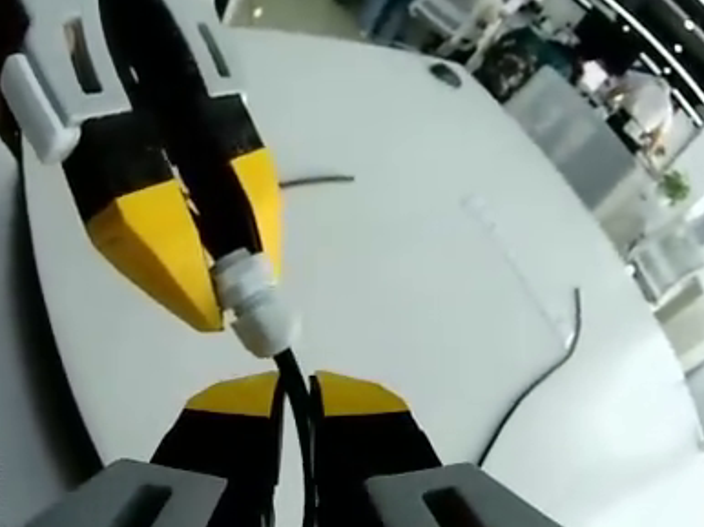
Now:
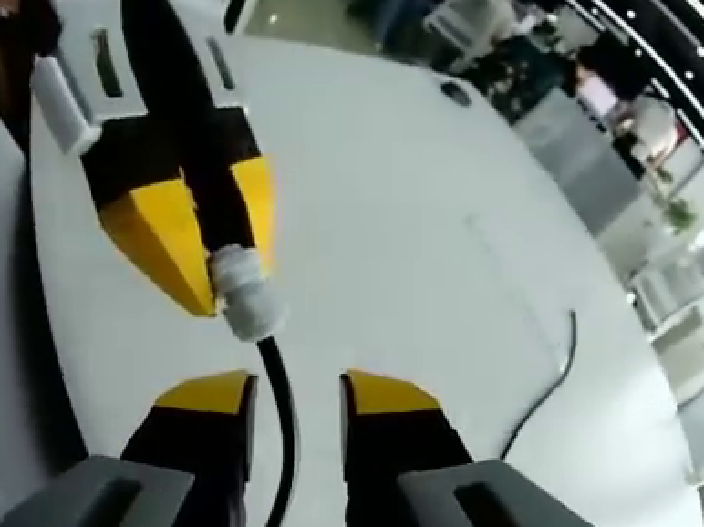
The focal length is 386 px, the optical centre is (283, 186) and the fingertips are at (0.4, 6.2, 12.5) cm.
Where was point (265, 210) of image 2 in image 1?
[271, 208]
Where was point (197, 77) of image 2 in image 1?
[188, 66]
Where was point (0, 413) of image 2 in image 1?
[9, 421]
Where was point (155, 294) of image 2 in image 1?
[156, 309]
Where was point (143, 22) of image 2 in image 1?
[124, 9]
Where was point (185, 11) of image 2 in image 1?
out of view
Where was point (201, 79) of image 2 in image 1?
[192, 67]
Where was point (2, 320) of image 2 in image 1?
[5, 326]
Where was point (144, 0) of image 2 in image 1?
out of view
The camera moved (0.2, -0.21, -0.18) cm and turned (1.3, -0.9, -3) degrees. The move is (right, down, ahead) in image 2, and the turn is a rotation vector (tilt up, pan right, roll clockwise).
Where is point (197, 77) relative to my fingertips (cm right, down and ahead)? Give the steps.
Match in image 1: (188, 66)
Lens distortion: small
Corrected for the turn = (188, 66) rotated by (-1.3, 0.9, 3) degrees = (201, 71)
Disparity in y = 71 - 77 = -6 px, too small to triangulate
Depth by eye ≈ 13.4 cm
Right of the camera ≈ -3.1 cm
Down from the camera ≈ -4.0 cm
From the fingertips = (right, down, depth) - fingertips = (-3.1, -4.0, 13.4) - (0.4, 6.2, 12.5) = (-3.5, -10.2, 0.9) cm
Is that point where the fingertips would close? no
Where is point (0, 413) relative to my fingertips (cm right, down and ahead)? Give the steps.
Match in image 1: (9, 421)
Lens distortion: too large to triangulate
Depth by eye ≈ 17.7 cm
Right of the camera ≈ -19.5 cm
Down from the camera ≈ 15.6 cm
From the fingertips = (right, down, depth) - fingertips = (-19.5, 15.6, 17.7) - (0.4, 6.2, 12.5) = (-19.9, 9.4, 5.2) cm
Is that point where the fingertips would close? no
